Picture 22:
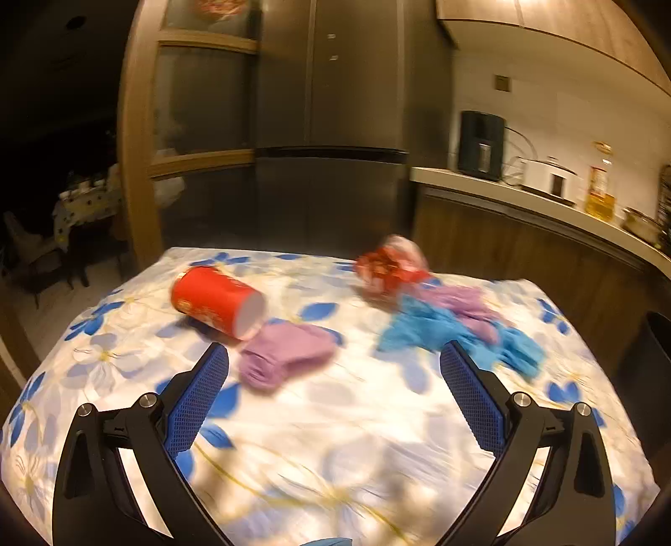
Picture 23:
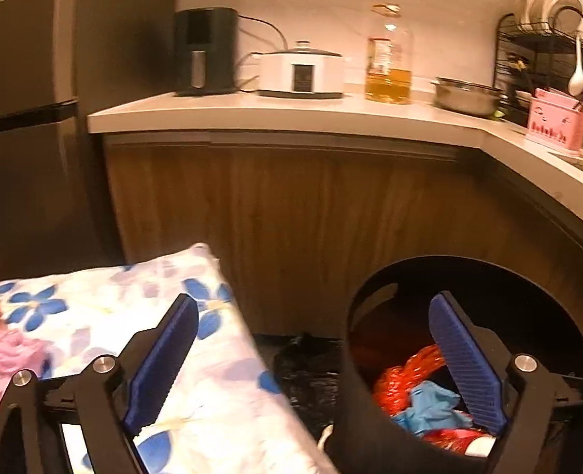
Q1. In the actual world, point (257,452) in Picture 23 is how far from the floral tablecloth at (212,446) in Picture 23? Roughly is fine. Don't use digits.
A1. Four centimetres.

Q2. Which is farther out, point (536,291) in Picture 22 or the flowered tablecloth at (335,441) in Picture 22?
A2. Point (536,291) in Picture 22.

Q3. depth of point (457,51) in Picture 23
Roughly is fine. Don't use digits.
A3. Ninety-nine centimetres.

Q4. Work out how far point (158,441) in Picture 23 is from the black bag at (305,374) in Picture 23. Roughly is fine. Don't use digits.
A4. Seventy centimetres.

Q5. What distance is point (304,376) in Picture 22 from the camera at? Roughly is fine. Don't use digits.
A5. Twenty-one centimetres.

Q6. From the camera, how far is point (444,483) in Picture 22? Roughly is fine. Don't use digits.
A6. Twelve centimetres.

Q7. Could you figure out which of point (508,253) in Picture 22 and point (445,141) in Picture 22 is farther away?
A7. Point (445,141) in Picture 22.

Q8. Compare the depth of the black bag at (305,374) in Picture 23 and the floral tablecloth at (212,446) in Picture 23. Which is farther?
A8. The black bag.

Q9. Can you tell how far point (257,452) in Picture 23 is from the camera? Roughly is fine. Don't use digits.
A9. Twenty-one centimetres.

